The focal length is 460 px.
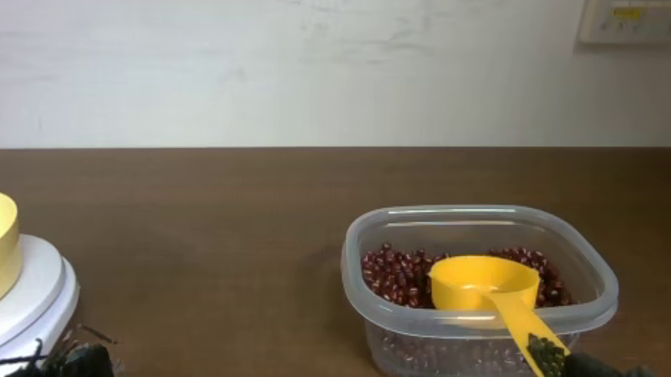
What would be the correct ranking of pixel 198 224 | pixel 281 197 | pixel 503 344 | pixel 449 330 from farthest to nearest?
pixel 281 197
pixel 198 224
pixel 503 344
pixel 449 330

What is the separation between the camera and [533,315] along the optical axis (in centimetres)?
23.3

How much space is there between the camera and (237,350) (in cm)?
31.5

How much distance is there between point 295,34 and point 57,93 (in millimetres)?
308

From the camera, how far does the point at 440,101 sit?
1.980ft

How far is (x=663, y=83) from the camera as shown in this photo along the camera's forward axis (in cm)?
60.3

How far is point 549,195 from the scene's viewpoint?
20.20 inches

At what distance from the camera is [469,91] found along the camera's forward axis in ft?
1.964

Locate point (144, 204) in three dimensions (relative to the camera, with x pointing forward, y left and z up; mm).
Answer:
(489, 201, -17)

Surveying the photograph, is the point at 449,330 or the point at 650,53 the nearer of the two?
the point at 449,330

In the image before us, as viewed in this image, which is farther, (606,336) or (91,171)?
(91,171)

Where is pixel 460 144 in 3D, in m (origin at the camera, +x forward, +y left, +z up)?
(0.633, -0.171, 0.060)

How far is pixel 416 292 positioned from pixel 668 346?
189mm

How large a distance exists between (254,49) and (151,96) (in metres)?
0.145

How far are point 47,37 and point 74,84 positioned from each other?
5.9 cm

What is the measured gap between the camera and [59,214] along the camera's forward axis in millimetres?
470

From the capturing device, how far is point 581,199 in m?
0.504

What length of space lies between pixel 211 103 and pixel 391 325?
17.13 inches

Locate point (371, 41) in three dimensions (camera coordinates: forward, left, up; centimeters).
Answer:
(56.6, -4.3, 17.8)

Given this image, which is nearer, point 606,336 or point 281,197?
point 606,336

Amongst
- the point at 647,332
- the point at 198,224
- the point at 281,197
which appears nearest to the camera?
the point at 647,332

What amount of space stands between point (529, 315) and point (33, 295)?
0.312m

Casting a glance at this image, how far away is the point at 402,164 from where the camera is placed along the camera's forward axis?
0.581 m
